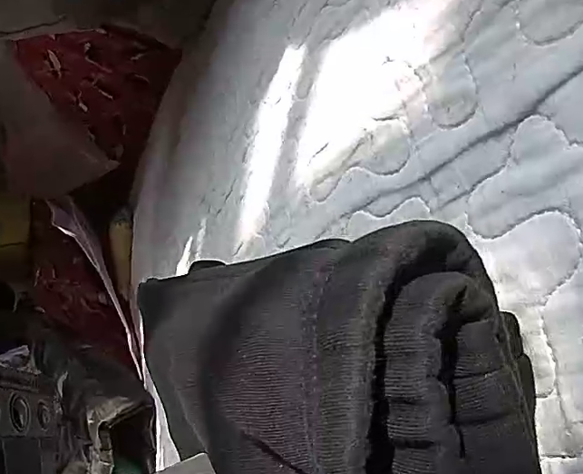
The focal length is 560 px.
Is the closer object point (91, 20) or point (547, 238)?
point (547, 238)

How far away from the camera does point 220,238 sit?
0.310 m

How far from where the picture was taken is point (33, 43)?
611mm

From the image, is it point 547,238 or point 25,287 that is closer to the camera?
point 547,238

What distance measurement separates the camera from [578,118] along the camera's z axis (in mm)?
92

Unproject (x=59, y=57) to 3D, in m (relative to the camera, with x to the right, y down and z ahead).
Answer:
(-0.285, -0.224, 0.614)

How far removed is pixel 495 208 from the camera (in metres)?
0.115

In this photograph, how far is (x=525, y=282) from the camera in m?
0.105

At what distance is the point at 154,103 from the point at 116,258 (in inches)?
10.53

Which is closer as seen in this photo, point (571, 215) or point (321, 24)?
point (571, 215)

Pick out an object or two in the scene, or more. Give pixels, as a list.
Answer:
- pants (371,440)

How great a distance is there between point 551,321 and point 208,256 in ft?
0.851

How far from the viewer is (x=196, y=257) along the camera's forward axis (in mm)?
382

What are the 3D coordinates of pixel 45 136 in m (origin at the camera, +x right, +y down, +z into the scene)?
(-0.346, -0.150, 0.723)

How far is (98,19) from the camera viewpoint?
16.48 inches

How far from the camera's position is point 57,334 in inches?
34.86

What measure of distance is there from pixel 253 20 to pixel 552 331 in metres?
0.238
